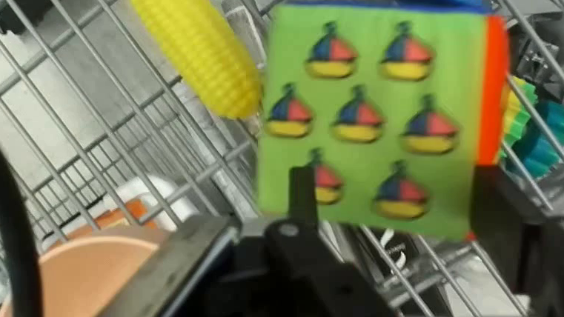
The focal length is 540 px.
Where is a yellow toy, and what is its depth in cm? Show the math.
Pixel: (201, 47)
Opposite edges: (166, 56), (221, 16)
Size in pixels = √((221 − 166)² + (56 − 16)²) = 68 px
Real size ≈ 3.3 cm
Depth = focal length × real size / size in pixels = 540 × 3.3 / 68 = 26.2 cm
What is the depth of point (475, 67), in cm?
16.7
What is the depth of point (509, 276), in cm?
10.2
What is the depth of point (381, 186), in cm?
17.7
